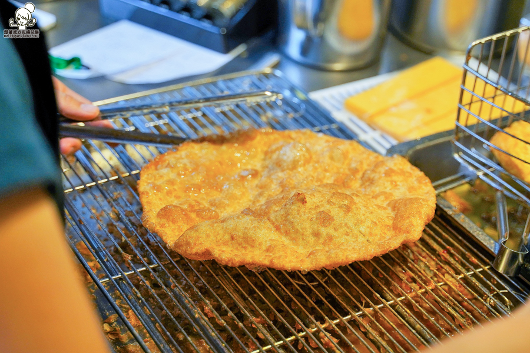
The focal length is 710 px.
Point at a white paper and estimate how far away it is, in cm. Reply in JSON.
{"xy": [138, 55], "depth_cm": 72.6}
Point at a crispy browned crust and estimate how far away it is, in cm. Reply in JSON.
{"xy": [284, 200], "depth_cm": 46.1}
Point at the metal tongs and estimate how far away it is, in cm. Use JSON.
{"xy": [151, 110], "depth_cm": 55.1}
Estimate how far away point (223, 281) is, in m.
0.449
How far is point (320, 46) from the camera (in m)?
0.711
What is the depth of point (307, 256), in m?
0.424
